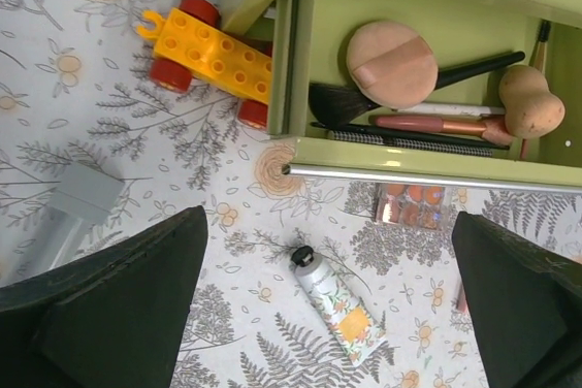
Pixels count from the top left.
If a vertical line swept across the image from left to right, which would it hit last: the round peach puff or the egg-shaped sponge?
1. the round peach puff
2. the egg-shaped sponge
2
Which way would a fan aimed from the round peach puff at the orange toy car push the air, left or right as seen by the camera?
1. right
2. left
2
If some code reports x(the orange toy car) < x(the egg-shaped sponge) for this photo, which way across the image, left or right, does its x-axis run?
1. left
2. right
2
